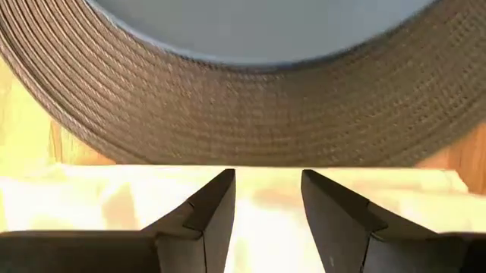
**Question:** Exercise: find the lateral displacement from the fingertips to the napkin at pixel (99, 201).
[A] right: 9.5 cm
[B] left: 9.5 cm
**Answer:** [B] left: 9.5 cm

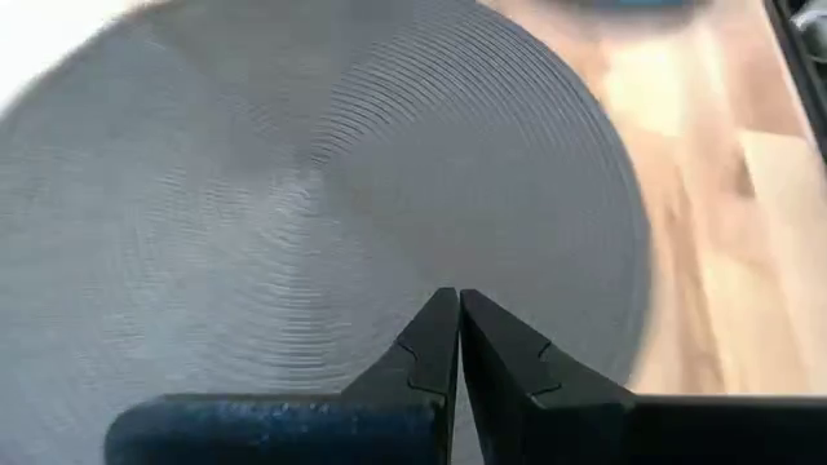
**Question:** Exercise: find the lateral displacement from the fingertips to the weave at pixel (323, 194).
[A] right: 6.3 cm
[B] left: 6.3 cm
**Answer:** [B] left: 6.3 cm

